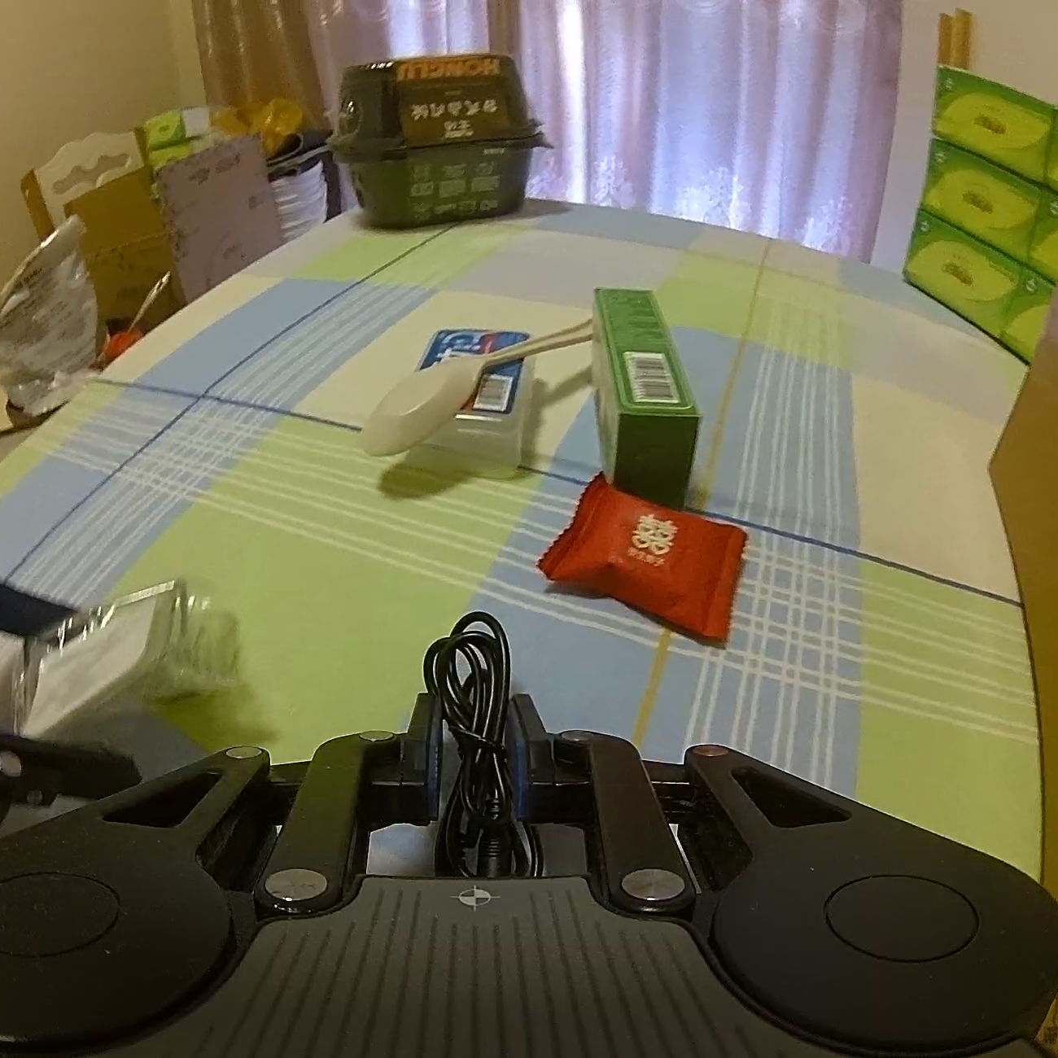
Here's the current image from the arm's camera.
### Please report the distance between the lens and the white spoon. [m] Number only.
0.247

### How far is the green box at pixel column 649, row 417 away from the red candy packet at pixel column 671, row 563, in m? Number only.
0.052

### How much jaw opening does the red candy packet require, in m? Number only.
0.037

